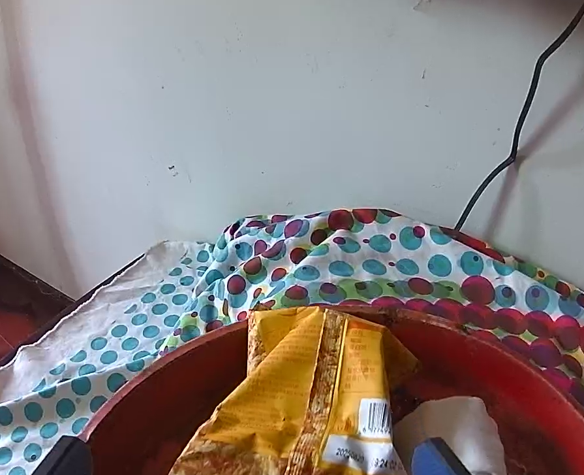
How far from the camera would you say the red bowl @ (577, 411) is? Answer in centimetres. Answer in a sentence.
The red bowl @ (577, 411) has a depth from the camera of 18.8 cm.
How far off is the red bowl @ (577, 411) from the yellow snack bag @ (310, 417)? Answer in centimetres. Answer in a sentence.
The red bowl @ (577, 411) lies at a distance from the yellow snack bag @ (310, 417) of about 17.5 cm.
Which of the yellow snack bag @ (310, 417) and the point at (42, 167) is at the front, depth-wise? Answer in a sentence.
Of the yellow snack bag @ (310, 417) and the point at (42, 167), the one in front from the camera's view is the yellow snack bag @ (310, 417).
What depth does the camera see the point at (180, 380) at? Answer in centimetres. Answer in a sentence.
The range from the camera to the point at (180, 380) is 22.5 cm.
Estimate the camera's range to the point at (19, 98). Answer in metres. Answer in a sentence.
From the viewpoint of this photo, the point at (19, 98) is 0.786 m away.
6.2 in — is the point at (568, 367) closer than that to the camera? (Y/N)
N
